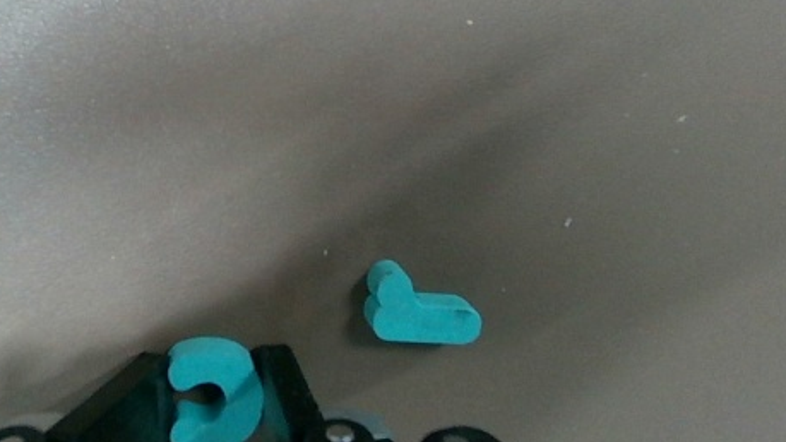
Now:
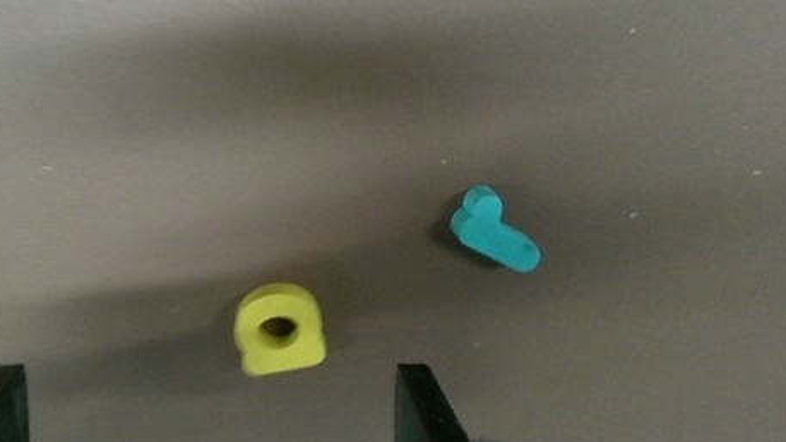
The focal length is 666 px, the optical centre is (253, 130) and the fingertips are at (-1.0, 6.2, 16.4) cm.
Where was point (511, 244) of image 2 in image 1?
[440, 317]
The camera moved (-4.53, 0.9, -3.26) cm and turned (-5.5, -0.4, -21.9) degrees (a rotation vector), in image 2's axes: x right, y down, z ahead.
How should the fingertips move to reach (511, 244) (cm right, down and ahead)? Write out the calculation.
Match in image 1: (440, 317)
Lens distortion: small
With the camera's turn undone = (440, 317) rotated by (5.5, 0.4, 21.9) degrees = (371, 307)
Shift in x = 371 - 511 = -140 px
Pixels from centre = 371 - 253 = 118 px
Depth = (focal length × move right - pixels from centre × move ahead) / shift = (666 × (-4.53) - 118 × (-3.26)) / (-140) = (-3016.98 - (-384.68)) / (-140) = -2632.3 / (-140) = 18.8 cm
Right of the camera = (x - centre x) × depth / focal length = (511 - 253) × 18.8 / 666 = 7.3 cm
Down from the camera = (y - centre y) × depth / focal length = (244 - 130) × 18.8 / 666 = 3.2 cm
Offset = (right, down, depth) - fingertips = (7.3, 3.2, 18.8) - (-1.0, 6.2, 16.4) = (8.3, -3.0, 2.4) cm
Is that point where the fingertips would close? no
